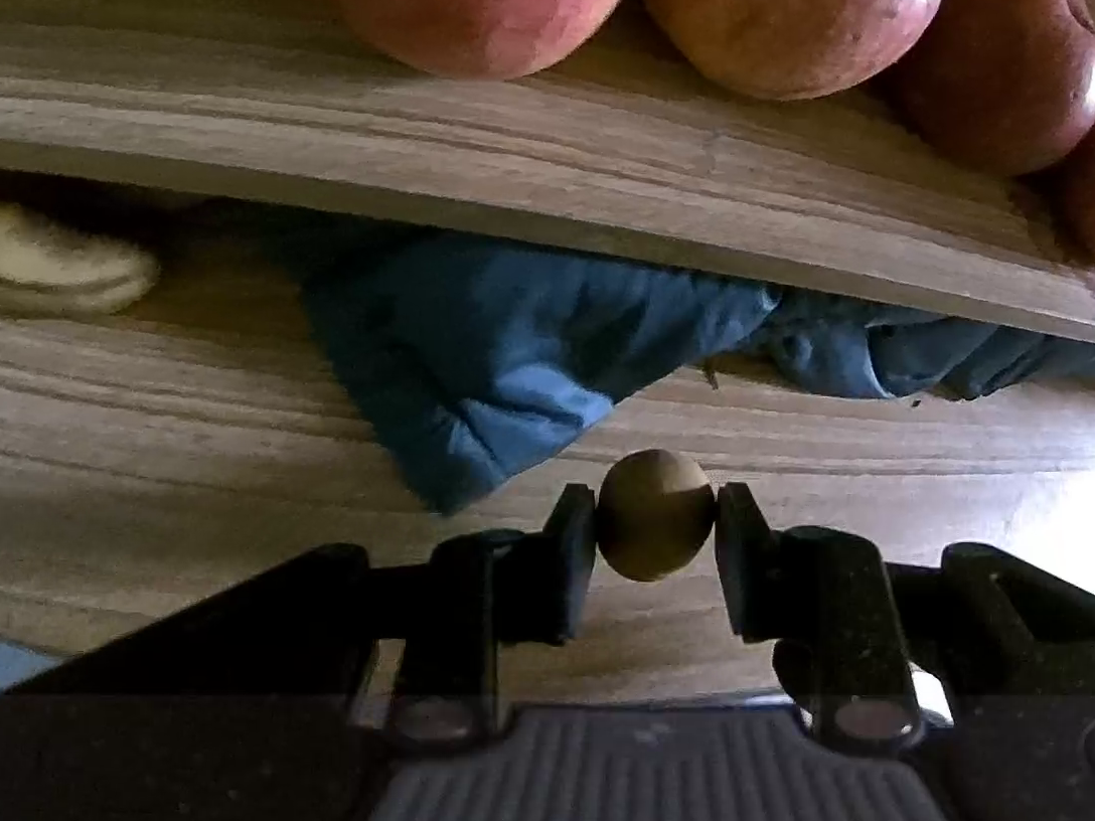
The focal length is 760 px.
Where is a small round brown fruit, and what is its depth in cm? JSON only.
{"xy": [655, 507], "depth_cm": 13.3}
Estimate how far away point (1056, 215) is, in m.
0.204
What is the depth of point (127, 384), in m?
0.143
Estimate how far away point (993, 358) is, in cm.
23.5
